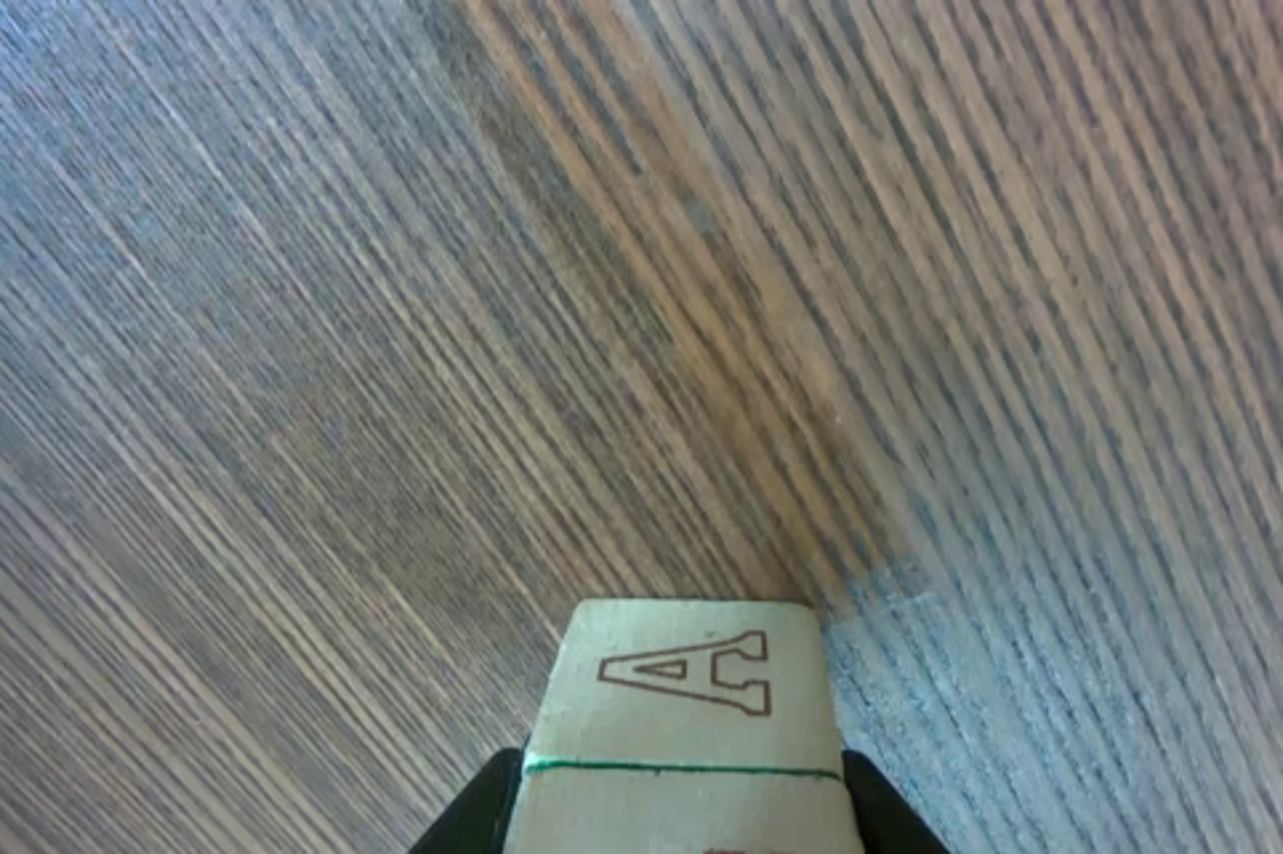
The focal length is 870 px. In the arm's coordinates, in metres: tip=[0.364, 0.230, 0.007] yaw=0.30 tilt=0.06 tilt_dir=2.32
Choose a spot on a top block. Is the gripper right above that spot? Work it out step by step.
Top block: at (688, 679)
Going straight down, the gripper lands at: (686, 694)
Error right in the image ≈ 0.000 m
Error up in the image ≈ 0.014 m
Image right, in the arm's axes = (cos(yaw), sin(yaw)) = (cos(0.30), sin(0.30)) = (0.955, 0.296)
Image up, in the arm's axes = (-sin(yaw), cos(yaw)) = (-0.296, 0.955)
Move = error right * image right + error up * image up = 0.000 * (0.955, 0.296) + 0.014 * (-0.296, 0.955) = (-0.004, 0.013) m
Target = tip + move = (0.364, 0.230) + (-0.004, 0.013) = (0.360, 0.243) m
Length of the move = sqrt((-0.004)^2 + 0.013^2) = 0.014 m
Lined up (within 0.02 m)? 0.014 < 0.02, so yes
